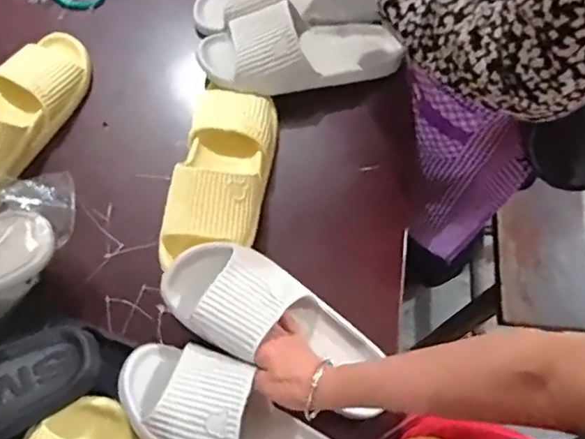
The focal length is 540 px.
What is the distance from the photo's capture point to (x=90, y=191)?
67.2cm

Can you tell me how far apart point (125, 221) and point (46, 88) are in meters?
0.195

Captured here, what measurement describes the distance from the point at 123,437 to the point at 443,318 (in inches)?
38.90

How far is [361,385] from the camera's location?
473mm

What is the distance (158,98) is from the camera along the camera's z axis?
0.754 meters

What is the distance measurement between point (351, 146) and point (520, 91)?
0.947ft

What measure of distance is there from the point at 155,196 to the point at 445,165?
0.378 m

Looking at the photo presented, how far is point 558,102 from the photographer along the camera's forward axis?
476mm

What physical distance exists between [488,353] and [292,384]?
0.177 m

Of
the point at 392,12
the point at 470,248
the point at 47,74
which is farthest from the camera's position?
the point at 470,248

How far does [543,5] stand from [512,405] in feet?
0.952

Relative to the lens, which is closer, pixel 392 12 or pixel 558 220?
pixel 392 12

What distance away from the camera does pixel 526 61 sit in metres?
0.465

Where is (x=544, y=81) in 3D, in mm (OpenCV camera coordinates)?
(198, -108, 463)

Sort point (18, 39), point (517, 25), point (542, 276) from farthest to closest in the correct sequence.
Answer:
point (542, 276)
point (18, 39)
point (517, 25)

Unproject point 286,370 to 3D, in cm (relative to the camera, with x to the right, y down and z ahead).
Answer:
(-0.5, 14.1, 49.9)

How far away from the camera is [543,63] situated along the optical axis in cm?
45.6

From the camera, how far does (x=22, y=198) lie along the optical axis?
57.3cm

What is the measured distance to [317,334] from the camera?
1.892 feet

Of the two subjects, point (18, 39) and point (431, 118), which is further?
point (18, 39)

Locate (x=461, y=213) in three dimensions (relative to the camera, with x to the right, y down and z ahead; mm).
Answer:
(247, -6, 834)

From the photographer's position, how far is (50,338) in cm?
50.6
